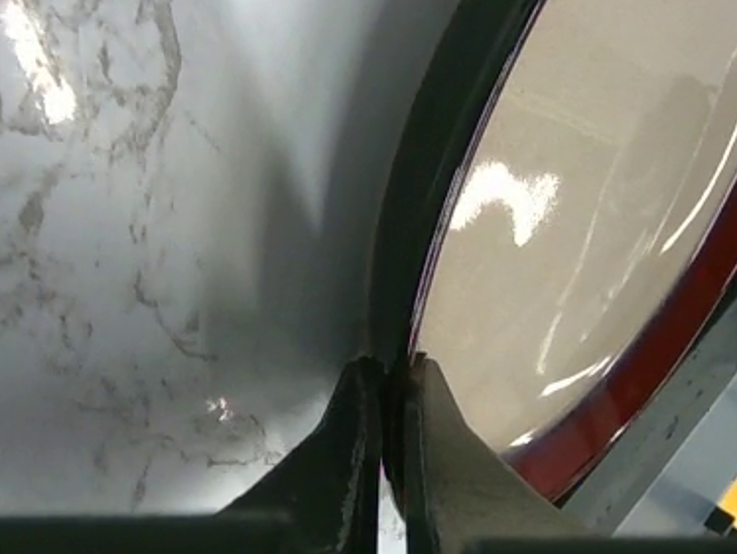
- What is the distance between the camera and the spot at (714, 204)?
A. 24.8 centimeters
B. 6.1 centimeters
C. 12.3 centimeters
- A. 24.8 centimeters
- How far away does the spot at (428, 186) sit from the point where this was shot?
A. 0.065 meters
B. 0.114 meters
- B. 0.114 meters
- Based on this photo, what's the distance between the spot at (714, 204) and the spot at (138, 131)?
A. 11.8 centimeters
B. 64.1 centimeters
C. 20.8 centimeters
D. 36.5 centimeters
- C. 20.8 centimeters
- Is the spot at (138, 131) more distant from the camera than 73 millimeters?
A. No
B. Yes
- B. Yes
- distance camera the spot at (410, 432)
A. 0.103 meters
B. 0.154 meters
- A. 0.103 meters
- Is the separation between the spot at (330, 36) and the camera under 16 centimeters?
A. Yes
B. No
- A. Yes
